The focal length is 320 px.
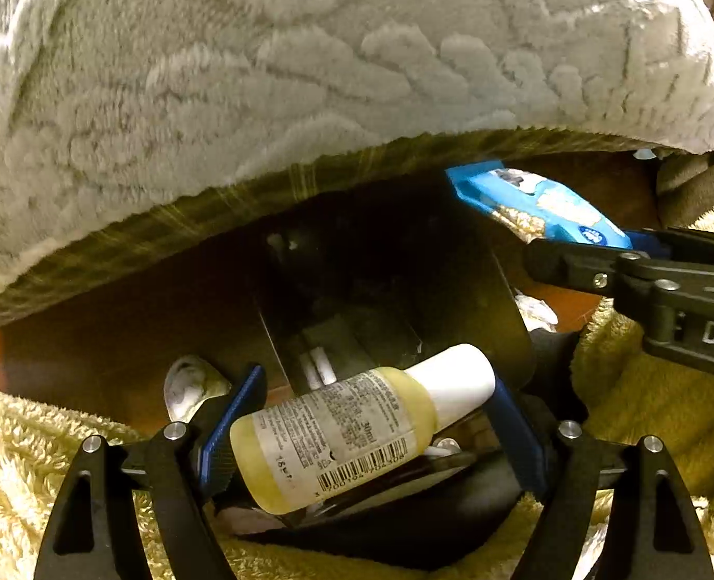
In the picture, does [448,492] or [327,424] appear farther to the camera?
[448,492]

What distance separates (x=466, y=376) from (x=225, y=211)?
0.466 feet

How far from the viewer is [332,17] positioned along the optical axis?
0.064 meters

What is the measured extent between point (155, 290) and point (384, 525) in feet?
1.360

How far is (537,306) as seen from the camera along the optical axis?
0.405 m

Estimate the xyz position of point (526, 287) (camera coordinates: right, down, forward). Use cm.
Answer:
(28.0, -0.3, 47.9)

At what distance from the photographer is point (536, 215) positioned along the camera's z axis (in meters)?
0.112

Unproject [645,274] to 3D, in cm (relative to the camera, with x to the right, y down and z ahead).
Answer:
(8.2, -0.4, 6.4)

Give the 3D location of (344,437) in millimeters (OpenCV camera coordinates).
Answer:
(-3, 37, 74)

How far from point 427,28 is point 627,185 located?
88.0 cm

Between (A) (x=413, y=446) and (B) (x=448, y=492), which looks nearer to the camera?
(A) (x=413, y=446)

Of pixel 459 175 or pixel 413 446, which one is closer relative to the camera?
pixel 413 446

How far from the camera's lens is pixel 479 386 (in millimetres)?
91

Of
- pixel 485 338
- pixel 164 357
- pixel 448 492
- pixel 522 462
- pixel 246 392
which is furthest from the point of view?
pixel 164 357

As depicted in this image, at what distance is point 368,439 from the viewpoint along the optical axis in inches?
2.95

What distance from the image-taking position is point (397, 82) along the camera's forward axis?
0.314ft

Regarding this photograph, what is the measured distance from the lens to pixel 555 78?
10.5cm

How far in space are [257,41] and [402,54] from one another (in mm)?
47

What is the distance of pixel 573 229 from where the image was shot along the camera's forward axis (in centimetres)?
10.3

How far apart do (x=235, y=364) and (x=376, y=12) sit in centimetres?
41.7

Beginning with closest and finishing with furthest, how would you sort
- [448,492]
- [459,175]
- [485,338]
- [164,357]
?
[459,175], [448,492], [485,338], [164,357]

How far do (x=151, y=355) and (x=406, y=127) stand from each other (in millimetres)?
447

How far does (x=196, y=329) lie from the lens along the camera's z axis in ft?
1.326
